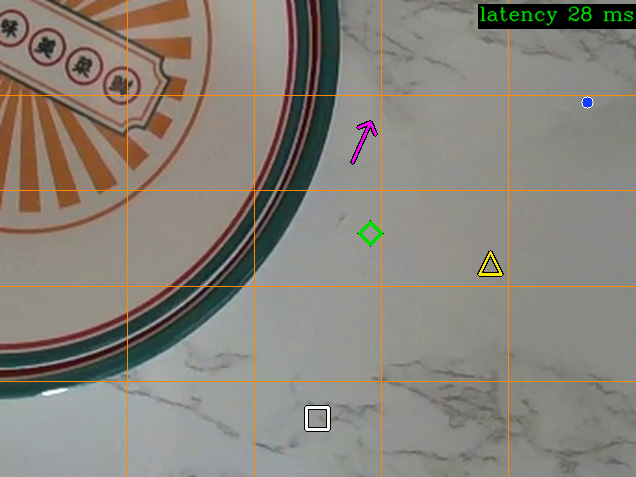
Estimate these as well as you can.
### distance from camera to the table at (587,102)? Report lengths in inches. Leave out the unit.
8.8

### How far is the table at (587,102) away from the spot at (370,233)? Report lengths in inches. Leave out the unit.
3.1

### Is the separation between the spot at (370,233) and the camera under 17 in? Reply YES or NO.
YES

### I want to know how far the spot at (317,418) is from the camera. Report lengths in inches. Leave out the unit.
9.2

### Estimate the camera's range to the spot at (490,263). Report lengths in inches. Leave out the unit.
9.0

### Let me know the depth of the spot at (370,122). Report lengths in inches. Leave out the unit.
8.9

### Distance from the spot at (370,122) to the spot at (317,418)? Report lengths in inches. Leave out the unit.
3.7

